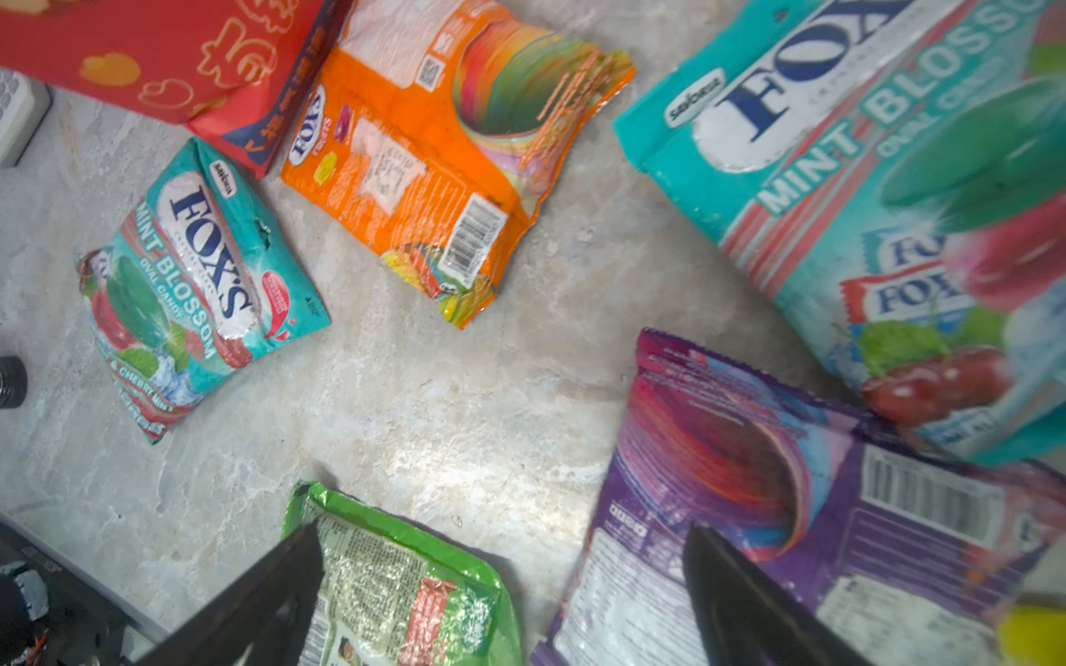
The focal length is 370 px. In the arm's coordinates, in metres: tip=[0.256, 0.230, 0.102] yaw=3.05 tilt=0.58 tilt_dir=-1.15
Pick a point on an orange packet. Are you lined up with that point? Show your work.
Orange packet: at (453, 102)
Where the gripper would land: (557, 451)
Offset right in the picture ≈ -0.036 m
Offset up in the picture ≈ 0.143 m
Picture right, in the arm's axes = (cos(yaw), sin(yaw)) = (cos(3.05), sin(3.05)) = (-0.996, 0.091)
Picture up, in the arm's axes = (-sin(yaw), cos(yaw)) = (-0.091, -0.996)
Move = offset right × picture right + offset up × picture up = -0.036 × (-0.996, 0.091) + 0.143 × (-0.091, -0.996) = (0.023, -0.146) m
Goal = tip + move = (0.256, 0.230) + (0.023, -0.146) = (0.279, 0.084) m
Length of the move = √(0.023² + (-0.146)²) = 0.148 m
Lined up (within 0.02 m)? 0.148 ≥ 0.02, so no
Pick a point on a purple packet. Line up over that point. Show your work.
Purple packet: at (901, 542)
Where the gripper would land: (557, 451)
Offset right in the picture ≈ 0.113 m
Offset up in the picture ≈ -0.010 m
Picture right, in the arm's axes = (cos(yaw), sin(yaw)) = (cos(3.05), sin(3.05)) = (-0.996, 0.091)
Picture up, in the arm's axes = (-sin(yaw), cos(yaw)) = (-0.091, -0.996)
Move = offset right × picture right + offset up × picture up = 0.113 × (-0.996, 0.091) + (-0.010) × (-0.091, -0.996) = (-0.112, 0.020) m
Goal = tip + move = (0.256, 0.230) + (-0.112, 0.020) = (0.144, 0.250) m
Length of the move = √((-0.112)² + 0.020²) = 0.114 m
Lined up before the move (within 0.02 m)? 0.114 ≥ 0.02, so no
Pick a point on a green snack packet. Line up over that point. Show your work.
Green snack packet: at (412, 604)
Where the gripper would land: (557, 451)
Offset right in the picture ≈ -0.072 m
Offset up in the picture ≈ -0.076 m
Picture right, in the arm's axes = (cos(yaw), sin(yaw)) = (cos(3.05), sin(3.05)) = (-0.996, 0.091)
Picture up, in the arm's axes = (-sin(yaw), cos(yaw)) = (-0.091, -0.996)
Move = offset right × picture right + offset up × picture up = -0.072 × (-0.996, 0.091) + (-0.076) × (-0.091, -0.996) = (0.079, 0.069) m
Goal = tip + move = (0.256, 0.230) + (0.079, 0.069) = (0.335, 0.299) m
Length of the move = √(0.079² + 0.069²) = 0.105 m
Lined up before the move (within 0.02 m)? 0.105 ≥ 0.02, so no
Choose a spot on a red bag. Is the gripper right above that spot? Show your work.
Red bag: at (212, 65)
Where the gripper would land: (557, 451)
Offset right in the picture ≈ -0.133 m
Offset up in the picture ≈ 0.158 m
Picture right, in the arm's axes = (cos(yaw), sin(yaw)) = (cos(3.05), sin(3.05)) = (-0.996, 0.091)
Picture up, in the arm's axes = (-sin(yaw), cos(yaw)) = (-0.091, -0.996)
Move = offset right × picture right + offset up × picture up = -0.133 × (-0.996, 0.091) + 0.158 × (-0.091, -0.996) = (0.118, -0.169) m
Goal = tip + move = (0.256, 0.230) + (0.118, -0.169) = (0.374, 0.061) m
Length of the move = √(0.118² + (-0.169)²) = 0.206 m
Lined up (within 0.02 m)? 0.206 ≥ 0.02, so no
